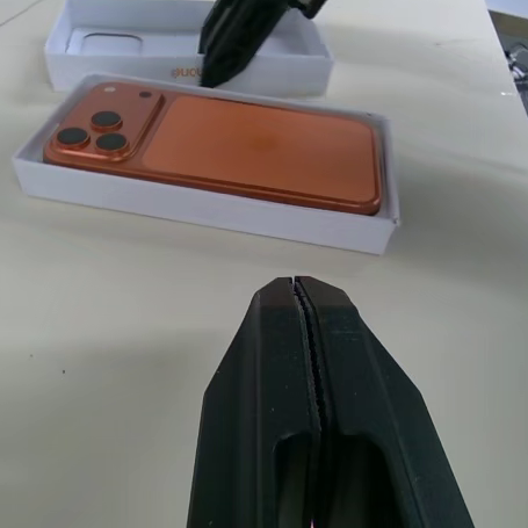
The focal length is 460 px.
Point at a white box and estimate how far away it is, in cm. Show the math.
Pixel: (347, 231)
Endpoints: (40, 128), (396, 187)
Apparent size = √((396 - 40)² + (187 - 128)²) = 361 px
Real size ≈ 17.4 cm
Depth = focal length · real size / apparent size = 460 · 17.4 / 361 = 22.2 cm
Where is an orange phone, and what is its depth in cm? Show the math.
Pixel: (248, 150)
Endpoints: (61, 121), (380, 169)
Apparent size = √((380 - 61)² + (169 - 121)²) = 323 px
Real size ≈ 15.5 cm
Depth = focal length · real size / apparent size = 460 · 15.5 / 323 = 22.1 cm
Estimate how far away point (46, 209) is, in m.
0.22
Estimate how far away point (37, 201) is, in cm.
22.0
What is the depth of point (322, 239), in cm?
21.1
